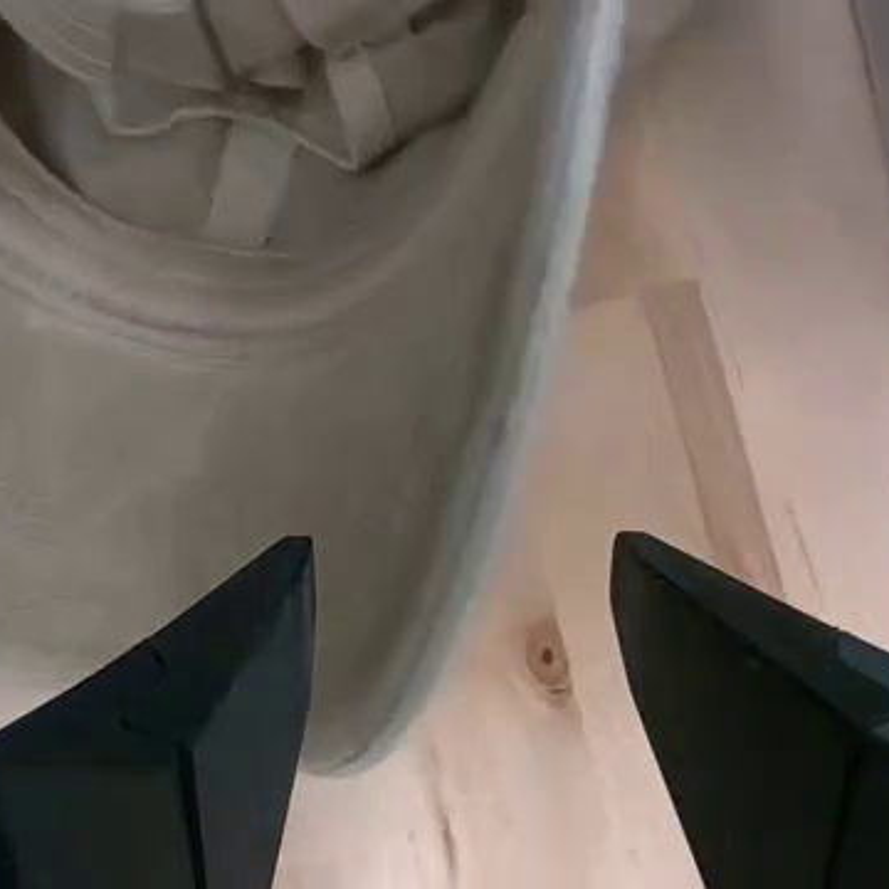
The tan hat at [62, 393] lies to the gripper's left.
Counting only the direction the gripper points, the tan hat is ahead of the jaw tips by 6 centimetres.
